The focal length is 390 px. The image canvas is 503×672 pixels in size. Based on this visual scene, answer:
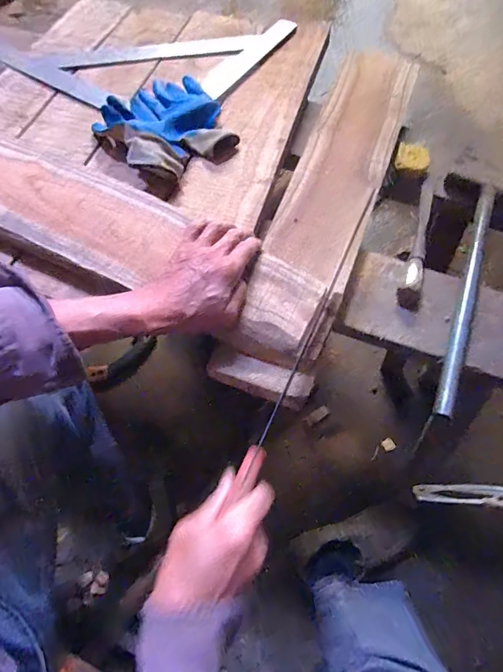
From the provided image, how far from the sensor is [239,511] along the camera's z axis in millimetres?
328

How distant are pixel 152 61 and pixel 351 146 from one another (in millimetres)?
389

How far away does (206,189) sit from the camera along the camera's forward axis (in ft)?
1.840

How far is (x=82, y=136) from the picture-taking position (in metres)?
0.601

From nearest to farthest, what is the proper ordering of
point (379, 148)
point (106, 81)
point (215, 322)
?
point (215, 322) → point (379, 148) → point (106, 81)

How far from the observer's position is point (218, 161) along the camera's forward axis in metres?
0.589

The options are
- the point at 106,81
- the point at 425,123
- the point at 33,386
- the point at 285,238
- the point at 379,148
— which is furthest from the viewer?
the point at 425,123

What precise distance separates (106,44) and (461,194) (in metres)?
0.676

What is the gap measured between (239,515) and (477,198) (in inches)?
22.84

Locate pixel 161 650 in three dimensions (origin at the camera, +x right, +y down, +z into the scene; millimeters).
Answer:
(-66, 231, 285)

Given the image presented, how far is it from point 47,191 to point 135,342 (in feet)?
1.708

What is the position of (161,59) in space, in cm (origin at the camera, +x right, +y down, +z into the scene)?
(-16.0, -49.0, 68.7)

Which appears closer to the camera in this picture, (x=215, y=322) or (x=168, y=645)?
(x=168, y=645)

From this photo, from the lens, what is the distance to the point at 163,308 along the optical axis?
0.396 meters

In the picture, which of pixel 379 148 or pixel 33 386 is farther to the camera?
pixel 379 148

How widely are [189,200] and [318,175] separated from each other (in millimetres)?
197

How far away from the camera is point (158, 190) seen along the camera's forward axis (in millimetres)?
562

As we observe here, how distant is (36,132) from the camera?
60.6cm

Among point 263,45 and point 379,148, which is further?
point 263,45

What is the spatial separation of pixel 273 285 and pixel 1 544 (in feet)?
1.418

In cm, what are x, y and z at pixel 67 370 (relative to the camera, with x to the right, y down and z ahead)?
(-16.3, 3.0, 34.3)

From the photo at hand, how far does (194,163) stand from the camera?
1.903ft

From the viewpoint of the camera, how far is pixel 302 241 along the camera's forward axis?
0.527m
